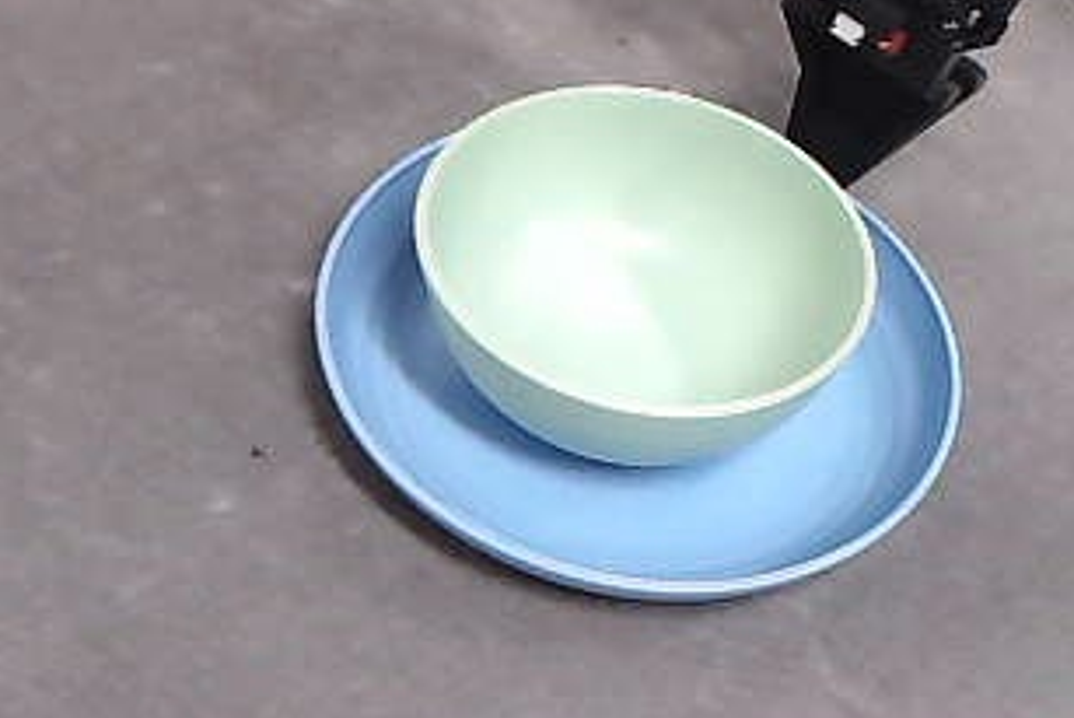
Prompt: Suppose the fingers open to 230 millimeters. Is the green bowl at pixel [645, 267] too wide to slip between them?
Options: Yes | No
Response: No

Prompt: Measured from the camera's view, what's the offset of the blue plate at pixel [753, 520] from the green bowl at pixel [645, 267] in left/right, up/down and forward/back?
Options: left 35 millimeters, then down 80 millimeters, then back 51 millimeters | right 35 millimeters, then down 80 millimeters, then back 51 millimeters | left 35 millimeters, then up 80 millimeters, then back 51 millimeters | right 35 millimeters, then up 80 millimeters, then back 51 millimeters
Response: right 35 millimeters, then down 80 millimeters, then back 51 millimeters

